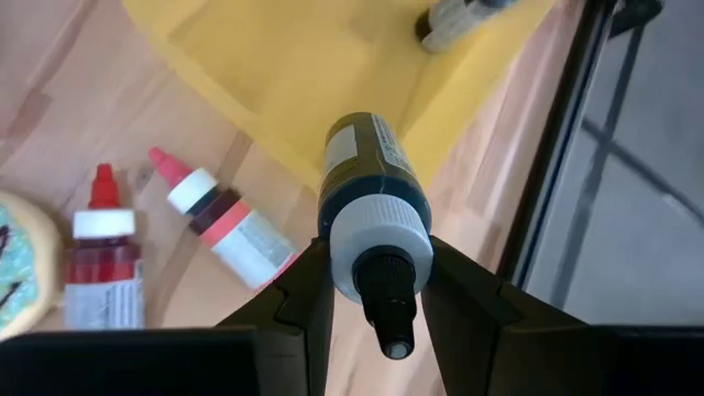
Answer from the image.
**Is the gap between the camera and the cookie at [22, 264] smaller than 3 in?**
no

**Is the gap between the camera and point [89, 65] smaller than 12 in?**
yes

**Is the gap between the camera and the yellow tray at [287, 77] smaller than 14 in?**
yes

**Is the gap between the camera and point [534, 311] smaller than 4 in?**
yes

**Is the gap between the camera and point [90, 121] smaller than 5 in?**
no

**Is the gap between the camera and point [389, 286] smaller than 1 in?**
no

